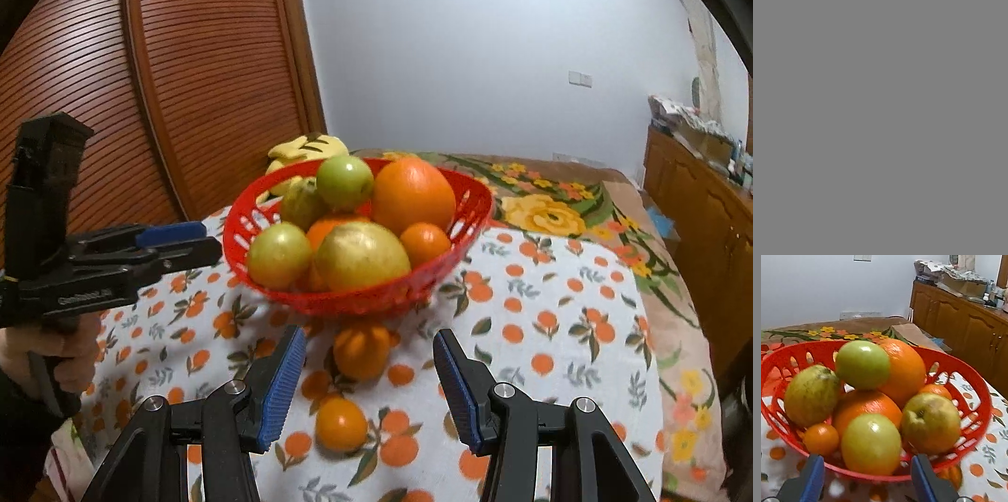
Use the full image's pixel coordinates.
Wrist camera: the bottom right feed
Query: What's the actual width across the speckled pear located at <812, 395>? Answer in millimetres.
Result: 64 mm
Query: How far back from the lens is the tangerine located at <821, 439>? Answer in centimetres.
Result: 20.6 cm
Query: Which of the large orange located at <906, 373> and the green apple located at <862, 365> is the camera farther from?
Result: the large orange
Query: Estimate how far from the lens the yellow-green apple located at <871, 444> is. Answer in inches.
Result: 6.4 in
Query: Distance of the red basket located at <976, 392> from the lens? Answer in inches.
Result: 9.7 in
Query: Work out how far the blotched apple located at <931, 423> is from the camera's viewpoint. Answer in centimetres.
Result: 19.0 cm
